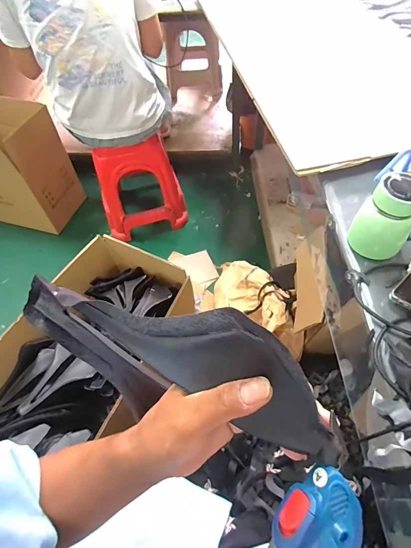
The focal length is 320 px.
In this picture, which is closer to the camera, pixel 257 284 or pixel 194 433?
pixel 194 433

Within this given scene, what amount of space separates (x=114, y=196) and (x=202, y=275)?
562 mm

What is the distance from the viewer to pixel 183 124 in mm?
2153

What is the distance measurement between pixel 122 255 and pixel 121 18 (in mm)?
710

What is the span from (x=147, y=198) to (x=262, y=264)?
2.667ft

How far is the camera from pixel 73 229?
1.906 meters

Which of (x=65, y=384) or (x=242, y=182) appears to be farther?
(x=242, y=182)

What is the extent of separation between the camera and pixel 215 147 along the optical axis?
75.61 inches

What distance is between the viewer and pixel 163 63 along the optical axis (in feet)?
7.108

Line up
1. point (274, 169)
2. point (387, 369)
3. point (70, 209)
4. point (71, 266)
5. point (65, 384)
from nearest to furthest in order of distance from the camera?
1. point (387, 369)
2. point (65, 384)
3. point (71, 266)
4. point (274, 169)
5. point (70, 209)

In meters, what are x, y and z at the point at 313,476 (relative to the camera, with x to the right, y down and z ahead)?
(0.066, 0.123, 0.196)

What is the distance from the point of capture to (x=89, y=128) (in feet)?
4.107

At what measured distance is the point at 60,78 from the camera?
1102mm

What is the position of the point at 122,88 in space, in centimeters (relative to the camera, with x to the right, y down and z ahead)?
(-28.7, -64.1, 111.7)

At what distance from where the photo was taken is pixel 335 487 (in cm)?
18.9

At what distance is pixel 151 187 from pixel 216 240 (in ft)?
1.859

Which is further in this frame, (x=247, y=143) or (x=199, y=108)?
(x=199, y=108)

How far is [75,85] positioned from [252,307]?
97.9 cm

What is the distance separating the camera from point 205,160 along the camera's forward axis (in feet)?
6.418

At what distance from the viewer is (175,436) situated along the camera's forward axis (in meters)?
0.199

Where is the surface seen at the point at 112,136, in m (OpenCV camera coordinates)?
(-0.367, -0.545, 1.277)

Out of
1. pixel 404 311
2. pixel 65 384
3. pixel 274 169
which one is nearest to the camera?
pixel 404 311

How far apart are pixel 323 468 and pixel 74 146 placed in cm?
215.4
